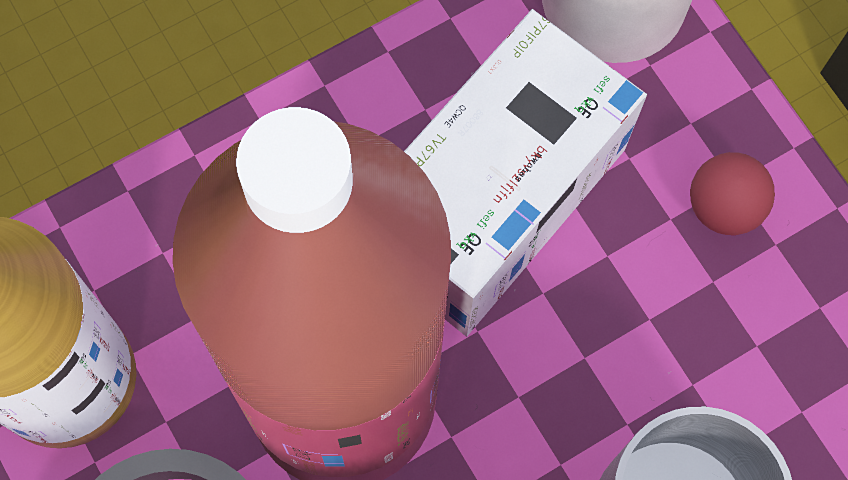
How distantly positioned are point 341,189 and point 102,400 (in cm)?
29.3

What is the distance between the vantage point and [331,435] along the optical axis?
52.0 cm

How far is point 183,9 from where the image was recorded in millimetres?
1452

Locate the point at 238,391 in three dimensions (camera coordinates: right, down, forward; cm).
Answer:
(-6.5, 5.3, 49.8)

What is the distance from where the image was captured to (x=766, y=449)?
593 mm

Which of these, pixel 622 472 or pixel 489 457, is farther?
pixel 489 457

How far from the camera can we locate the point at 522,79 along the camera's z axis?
644 mm

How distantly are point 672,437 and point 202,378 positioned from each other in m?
0.221

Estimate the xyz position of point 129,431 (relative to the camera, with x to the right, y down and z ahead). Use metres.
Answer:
(-0.137, 0.089, 0.665)

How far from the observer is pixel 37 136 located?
4.617 feet

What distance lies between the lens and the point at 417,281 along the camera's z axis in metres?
0.432

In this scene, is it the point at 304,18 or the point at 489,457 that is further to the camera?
the point at 304,18

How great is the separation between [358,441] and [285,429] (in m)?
0.033

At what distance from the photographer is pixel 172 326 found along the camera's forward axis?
2.232ft

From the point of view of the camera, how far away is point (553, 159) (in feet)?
2.075

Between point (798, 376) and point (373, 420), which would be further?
point (798, 376)

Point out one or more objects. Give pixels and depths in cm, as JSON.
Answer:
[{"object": "box", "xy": [520, 156], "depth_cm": 63.3}, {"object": "ball", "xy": [732, 193], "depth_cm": 66.4}]

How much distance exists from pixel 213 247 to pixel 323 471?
0.211 m
